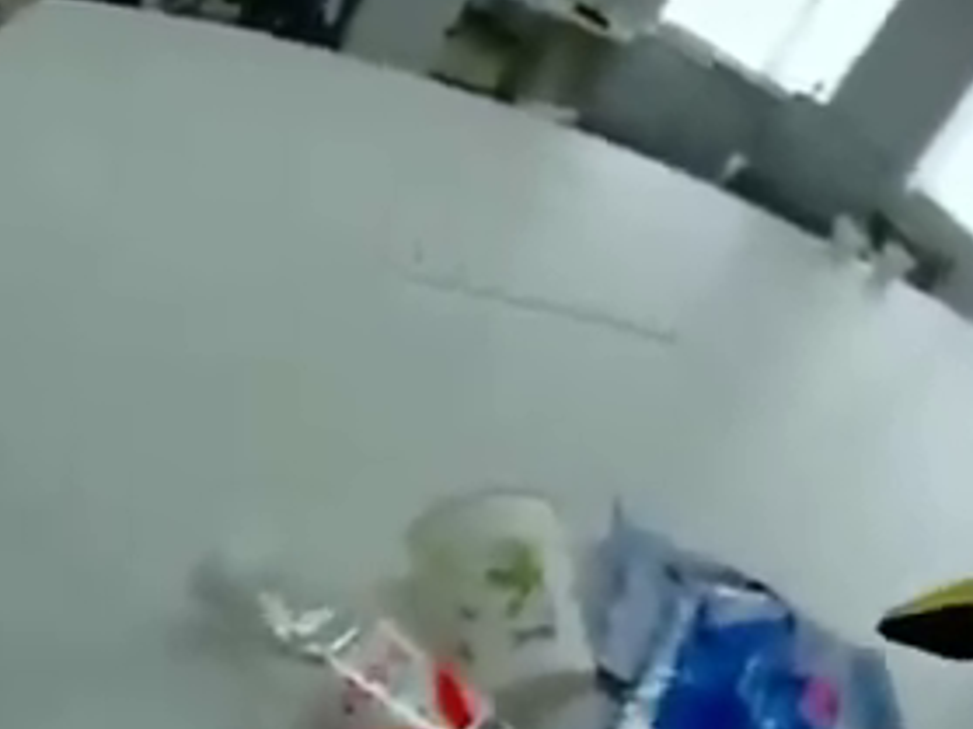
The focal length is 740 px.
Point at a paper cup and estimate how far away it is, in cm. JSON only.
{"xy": [489, 552], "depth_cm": 29.2}
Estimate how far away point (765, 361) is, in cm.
75.4
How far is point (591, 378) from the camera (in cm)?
55.0
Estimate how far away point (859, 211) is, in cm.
260.5
